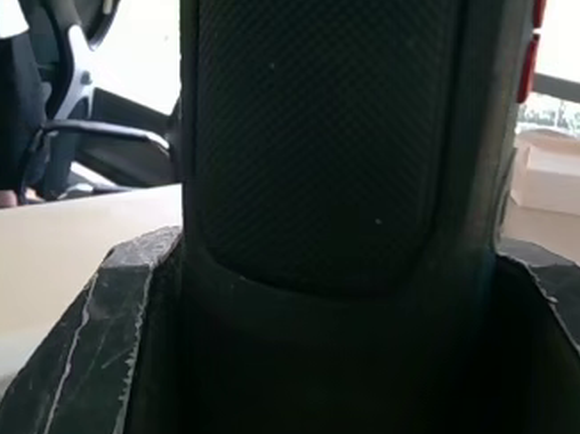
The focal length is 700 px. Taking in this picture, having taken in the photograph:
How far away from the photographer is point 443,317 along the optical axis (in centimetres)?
7.0

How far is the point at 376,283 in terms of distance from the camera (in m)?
0.07

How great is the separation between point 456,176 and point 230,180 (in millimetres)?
21

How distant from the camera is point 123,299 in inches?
2.80

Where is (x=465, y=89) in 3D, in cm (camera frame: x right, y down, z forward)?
(1.5, -1.1, 6.1)

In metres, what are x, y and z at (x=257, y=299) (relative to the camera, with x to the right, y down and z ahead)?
(-0.003, 0.008, 0.069)

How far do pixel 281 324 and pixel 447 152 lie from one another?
2.3 cm

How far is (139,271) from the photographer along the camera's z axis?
0.248ft

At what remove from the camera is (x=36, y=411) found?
0.201 feet

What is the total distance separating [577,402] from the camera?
63 millimetres

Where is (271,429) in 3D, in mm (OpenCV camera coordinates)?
(-2, 22, 75)

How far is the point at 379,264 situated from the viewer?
0.07m

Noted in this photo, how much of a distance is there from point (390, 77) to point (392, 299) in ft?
0.07

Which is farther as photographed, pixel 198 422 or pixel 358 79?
pixel 198 422

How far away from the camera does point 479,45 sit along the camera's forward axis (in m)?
0.06

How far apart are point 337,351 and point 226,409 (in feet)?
0.05

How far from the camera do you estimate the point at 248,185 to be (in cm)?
6.5
